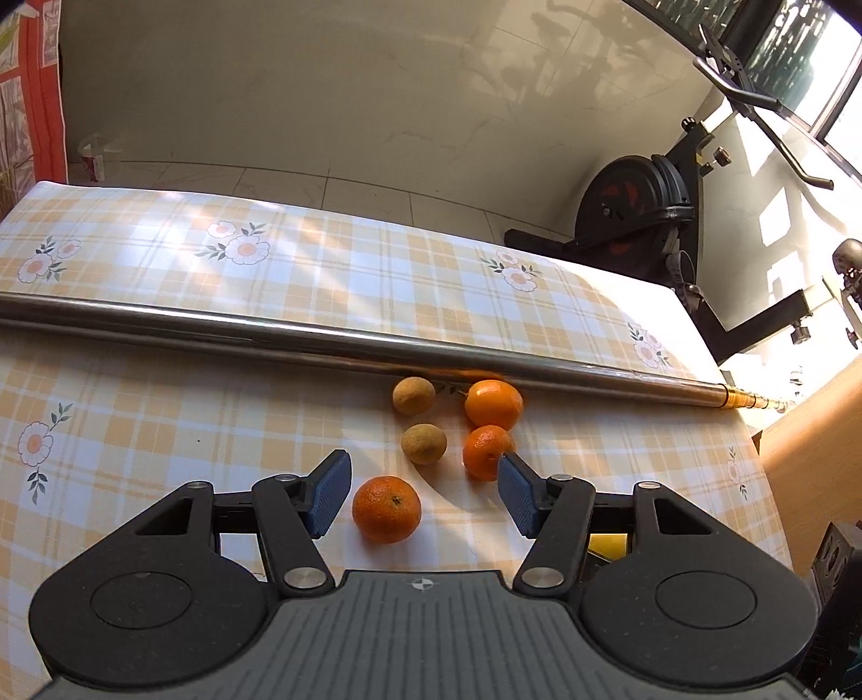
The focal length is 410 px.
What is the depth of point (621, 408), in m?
0.341
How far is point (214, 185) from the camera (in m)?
1.114
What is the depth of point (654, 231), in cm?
96.0
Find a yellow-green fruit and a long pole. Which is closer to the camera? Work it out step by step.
Yellow-green fruit: pixel (423, 443), depth ≈ 23.6 cm
Long pole: pixel (139, 324), depth ≈ 21.2 cm
Compare the depths: 21.2 < 23.6
Closer to the camera: long pole
